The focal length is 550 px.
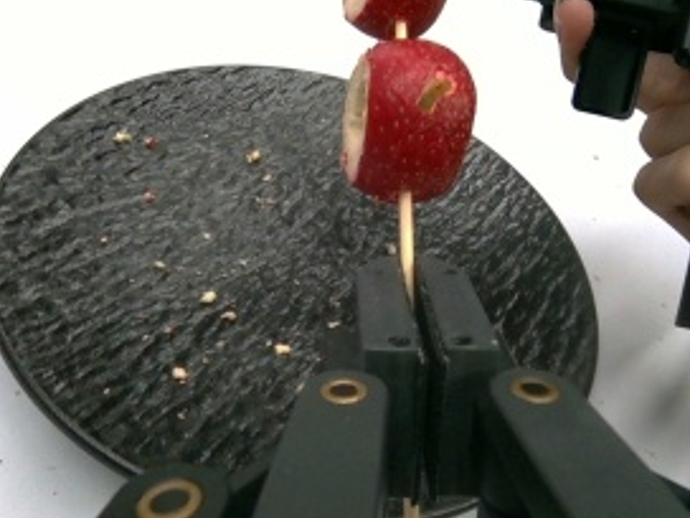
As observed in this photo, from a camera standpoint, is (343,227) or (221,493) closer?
(221,493)

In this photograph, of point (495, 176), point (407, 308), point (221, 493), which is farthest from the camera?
point (495, 176)

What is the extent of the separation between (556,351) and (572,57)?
96 mm

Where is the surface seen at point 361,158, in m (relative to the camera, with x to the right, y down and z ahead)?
(0.003, -0.018, 0.099)

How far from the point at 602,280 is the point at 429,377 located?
198 millimetres

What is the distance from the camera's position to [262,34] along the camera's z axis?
0.329 meters

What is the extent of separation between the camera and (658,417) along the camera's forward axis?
7.94 inches

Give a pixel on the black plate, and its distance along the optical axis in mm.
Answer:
(168, 257), 184 mm

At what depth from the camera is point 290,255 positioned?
0.201 meters

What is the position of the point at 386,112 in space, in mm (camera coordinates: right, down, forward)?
(7, -25, 93)

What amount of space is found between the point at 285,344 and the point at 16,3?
24.7 centimetres

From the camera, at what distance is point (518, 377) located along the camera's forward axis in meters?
0.073

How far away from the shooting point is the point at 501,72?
0.376 m

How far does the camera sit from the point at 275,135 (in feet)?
0.793

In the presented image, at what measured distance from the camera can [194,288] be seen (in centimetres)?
17.8

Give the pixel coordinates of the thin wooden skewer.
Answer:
[409,229]

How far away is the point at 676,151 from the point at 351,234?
11.2 cm

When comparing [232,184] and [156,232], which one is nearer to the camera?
[156,232]

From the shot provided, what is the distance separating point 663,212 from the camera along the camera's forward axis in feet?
0.535
